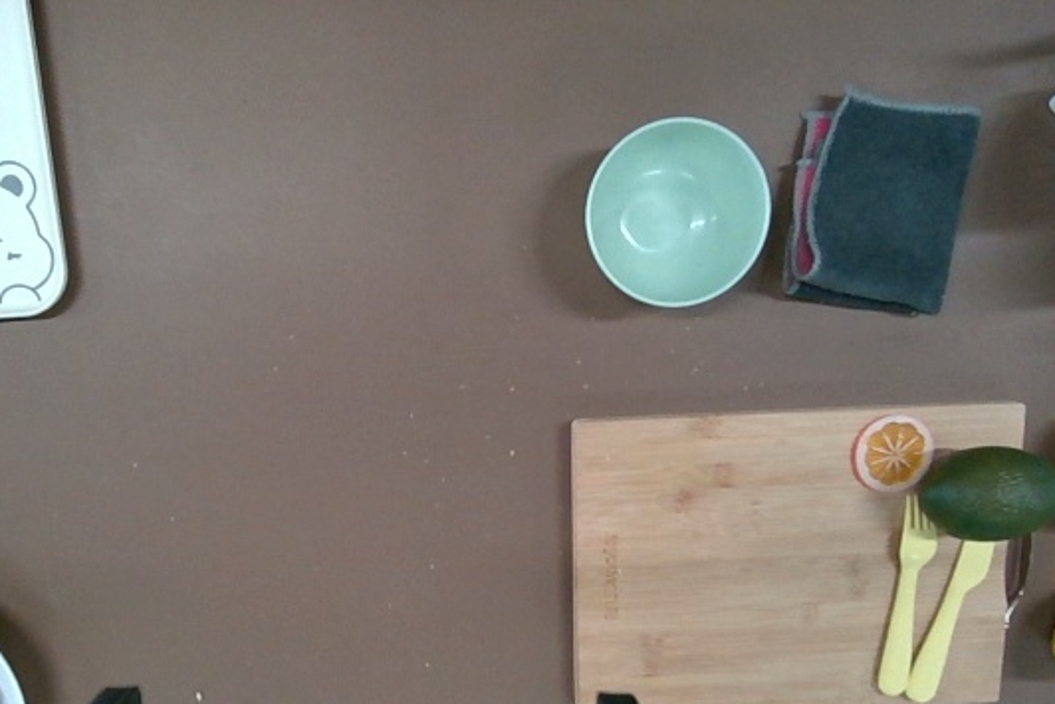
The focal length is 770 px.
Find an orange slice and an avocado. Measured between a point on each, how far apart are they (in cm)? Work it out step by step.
Orange slice: pixel (895, 443), depth ~ 55.5 cm
Avocado: pixel (992, 492), depth ~ 50.7 cm
Offset across the image ~ 4.9 cm
Depth offset = 55.5 - 50.7 = 4.8 cm
Distance = sqrt(offset across the image**2 + depth offset**2) = sqrt(4.9**2 + 4.8**2) = 6.9 cm
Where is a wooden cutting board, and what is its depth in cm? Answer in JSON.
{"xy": [736, 568], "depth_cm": 57.8}
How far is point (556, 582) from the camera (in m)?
0.597
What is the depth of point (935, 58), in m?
0.525
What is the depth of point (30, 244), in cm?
55.9
